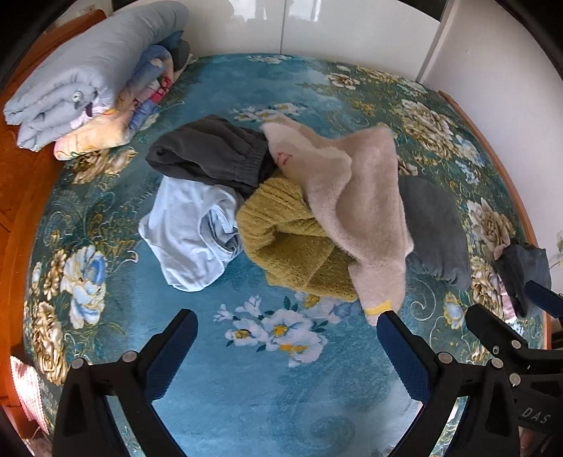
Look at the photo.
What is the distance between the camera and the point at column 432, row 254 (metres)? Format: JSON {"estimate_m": 0.366}
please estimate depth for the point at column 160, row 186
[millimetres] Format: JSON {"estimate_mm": 374}
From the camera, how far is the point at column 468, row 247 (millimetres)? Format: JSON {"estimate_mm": 442}
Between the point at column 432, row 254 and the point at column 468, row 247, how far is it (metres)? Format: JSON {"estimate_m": 0.224}
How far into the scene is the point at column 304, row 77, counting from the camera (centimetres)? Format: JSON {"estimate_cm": 67.8}
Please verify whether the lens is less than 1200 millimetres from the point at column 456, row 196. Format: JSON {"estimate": true}
